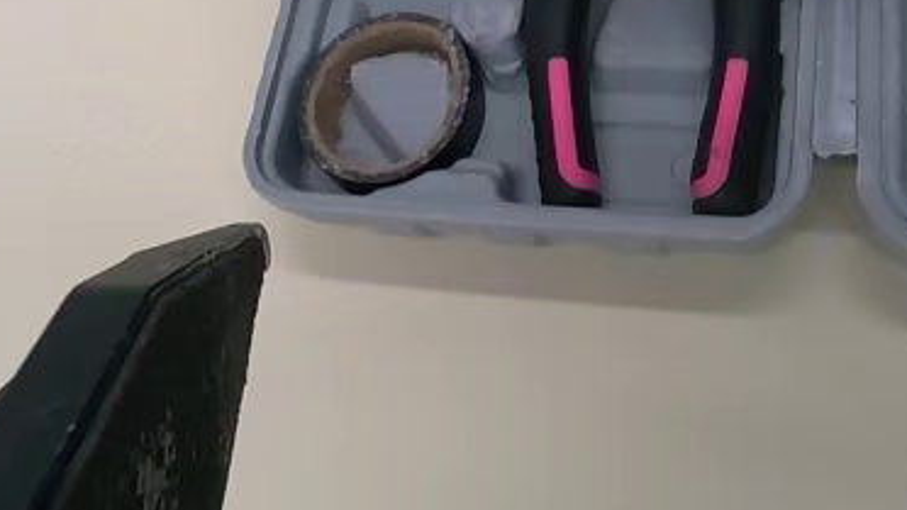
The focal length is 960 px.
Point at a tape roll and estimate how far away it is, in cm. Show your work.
Location: (393, 35)
Edges: (300, 132), (474, 68)
Apparent size = √((474 − 300)² + (132 − 68)²) = 185 px
True size ≈ 4.1 cm
Distance = focal length × true size / apparent size = 960 × 4.1 / 185 = 21.3 cm
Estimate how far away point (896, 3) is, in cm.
19.0
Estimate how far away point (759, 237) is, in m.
0.179
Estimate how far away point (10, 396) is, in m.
0.063
